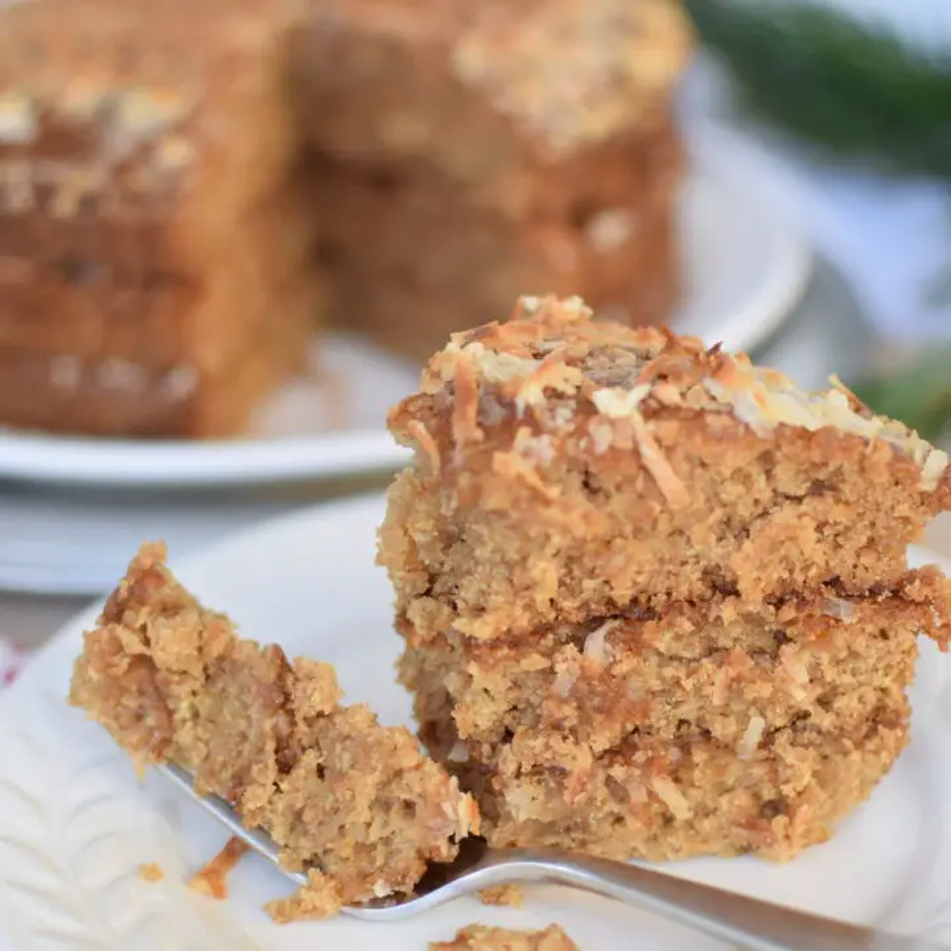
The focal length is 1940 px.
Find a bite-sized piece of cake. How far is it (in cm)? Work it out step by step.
Position in the image: (268, 744)
Edge pixels: (102, 617), (451, 859)
Apparent span = √((451 − 102)² + (859 − 617)²) = 425 px
True span ≈ 6.4 cm
Depth = focal length × true span / apparent span = 1940 × 6.4 / 425 = 29.2 cm
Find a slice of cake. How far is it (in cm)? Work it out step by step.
Position in the image: (678, 721)
Edge pixels: (428, 745), (904, 698)
Apparent span = √((904 − 428)² + (745 − 698)²) = 478 px
True span ≈ 7.3 cm
Depth = focal length × true span / apparent span = 1940 × 7.3 / 478 = 29.6 cm
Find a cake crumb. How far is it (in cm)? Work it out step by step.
Position in the image: (308, 901)
Edge pixels: (270, 914), (340, 889)
Apparent span = √((340 − 270)² + (914 − 889)²) = 74 px
True span ≈ 1.1 cm
Depth = focal length × true span / apparent span = 1940 × 1.1 / 74 = 28.8 cm
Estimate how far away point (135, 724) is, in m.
0.302
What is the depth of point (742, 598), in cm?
28.5
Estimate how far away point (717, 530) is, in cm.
28.1
